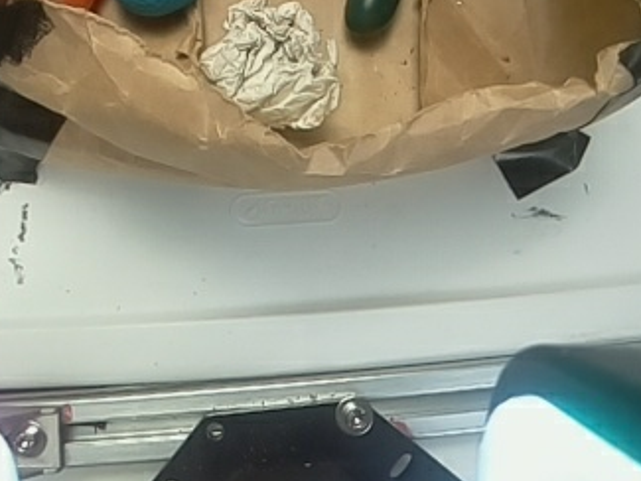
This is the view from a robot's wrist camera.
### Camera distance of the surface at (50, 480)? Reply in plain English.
I'd estimate 0.286 m.

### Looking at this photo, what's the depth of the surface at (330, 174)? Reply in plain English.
The depth is 0.175 m.

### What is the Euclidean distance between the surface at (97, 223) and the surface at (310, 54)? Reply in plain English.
approx 0.122 m

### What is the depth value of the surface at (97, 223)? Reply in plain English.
Roughly 0.287 m.

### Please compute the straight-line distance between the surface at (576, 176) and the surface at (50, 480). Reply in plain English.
That's roughly 0.279 m.

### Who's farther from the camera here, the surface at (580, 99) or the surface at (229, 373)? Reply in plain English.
The surface at (229, 373) is deeper.

